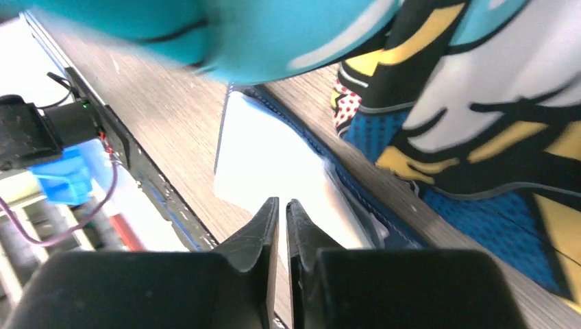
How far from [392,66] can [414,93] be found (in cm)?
1.0

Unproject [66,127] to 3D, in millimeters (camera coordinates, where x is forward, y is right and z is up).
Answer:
(426, -320, 60)

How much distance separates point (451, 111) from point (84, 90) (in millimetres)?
536

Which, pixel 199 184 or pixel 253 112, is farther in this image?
pixel 199 184

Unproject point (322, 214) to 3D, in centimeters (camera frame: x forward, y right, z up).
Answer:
(16.3, 1.9, -2.5)

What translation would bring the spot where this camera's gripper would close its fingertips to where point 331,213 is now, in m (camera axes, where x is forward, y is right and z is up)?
(0.009, 0.027, -0.006)

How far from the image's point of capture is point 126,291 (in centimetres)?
3.1

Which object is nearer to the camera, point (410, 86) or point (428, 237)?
point (410, 86)

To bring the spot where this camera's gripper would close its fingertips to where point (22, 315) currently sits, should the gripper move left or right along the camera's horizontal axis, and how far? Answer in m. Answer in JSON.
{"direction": "left", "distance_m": 0.024}

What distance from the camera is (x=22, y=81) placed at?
63.9cm

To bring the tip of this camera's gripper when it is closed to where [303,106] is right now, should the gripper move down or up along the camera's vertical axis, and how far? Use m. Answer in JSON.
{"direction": "up", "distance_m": 0.050}

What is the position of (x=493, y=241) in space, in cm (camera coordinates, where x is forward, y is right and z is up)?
(11.1, 7.8, -2.8)

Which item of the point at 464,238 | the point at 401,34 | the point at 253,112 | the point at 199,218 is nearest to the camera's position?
the point at 401,34

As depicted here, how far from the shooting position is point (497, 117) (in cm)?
7.9

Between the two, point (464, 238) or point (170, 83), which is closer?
point (464, 238)

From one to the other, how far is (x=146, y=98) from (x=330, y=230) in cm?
24.6

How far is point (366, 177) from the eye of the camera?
145 mm

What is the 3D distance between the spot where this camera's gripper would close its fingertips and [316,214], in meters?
0.03

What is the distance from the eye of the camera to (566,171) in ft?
0.27

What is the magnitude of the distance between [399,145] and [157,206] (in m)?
0.43

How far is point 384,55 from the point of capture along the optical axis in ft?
0.26

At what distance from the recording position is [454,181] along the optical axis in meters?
0.10

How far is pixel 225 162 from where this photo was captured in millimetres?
214

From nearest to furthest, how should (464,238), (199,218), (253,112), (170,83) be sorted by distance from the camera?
(464,238)
(253,112)
(170,83)
(199,218)

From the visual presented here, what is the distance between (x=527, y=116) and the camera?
0.251 ft

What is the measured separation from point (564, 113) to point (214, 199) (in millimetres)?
264

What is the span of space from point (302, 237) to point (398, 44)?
6.1cm
